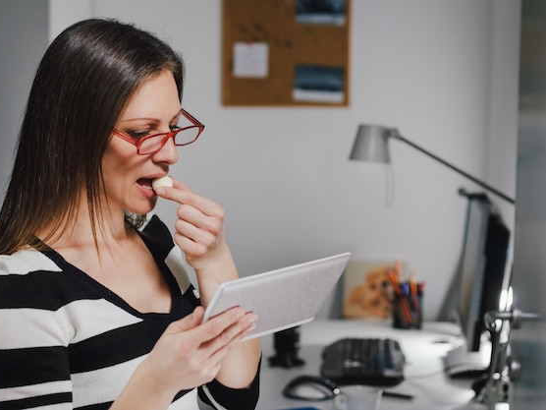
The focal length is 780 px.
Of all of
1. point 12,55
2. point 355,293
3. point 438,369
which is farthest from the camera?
point 355,293

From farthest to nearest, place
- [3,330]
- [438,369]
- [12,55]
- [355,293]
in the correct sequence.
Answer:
[355,293] > [438,369] > [12,55] > [3,330]

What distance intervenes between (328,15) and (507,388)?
120cm

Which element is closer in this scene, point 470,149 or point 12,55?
point 12,55

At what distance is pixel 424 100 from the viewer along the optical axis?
7.39 ft

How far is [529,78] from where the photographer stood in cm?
118

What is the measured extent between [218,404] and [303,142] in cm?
138

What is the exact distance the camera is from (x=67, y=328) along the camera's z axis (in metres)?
0.79

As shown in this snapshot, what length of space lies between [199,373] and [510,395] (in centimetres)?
76

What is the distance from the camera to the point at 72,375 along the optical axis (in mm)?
820

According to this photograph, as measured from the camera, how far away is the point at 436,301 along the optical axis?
7.56 feet

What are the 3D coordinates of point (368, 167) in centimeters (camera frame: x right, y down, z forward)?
(28, -11, 229)

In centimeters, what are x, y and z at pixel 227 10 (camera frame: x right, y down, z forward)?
(-13, -57, 227)

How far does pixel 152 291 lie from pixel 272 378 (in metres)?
0.85

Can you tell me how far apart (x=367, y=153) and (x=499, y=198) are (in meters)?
0.40

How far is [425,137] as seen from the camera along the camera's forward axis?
2.26 metres

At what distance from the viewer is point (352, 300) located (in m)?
2.24

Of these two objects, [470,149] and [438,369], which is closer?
[438,369]

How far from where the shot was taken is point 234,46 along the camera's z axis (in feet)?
7.52

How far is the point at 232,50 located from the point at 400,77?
1.63ft

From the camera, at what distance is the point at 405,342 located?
2.01 metres

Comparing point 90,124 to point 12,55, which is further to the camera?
point 12,55

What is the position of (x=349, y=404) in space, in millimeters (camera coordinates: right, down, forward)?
(141, 370, 1446)
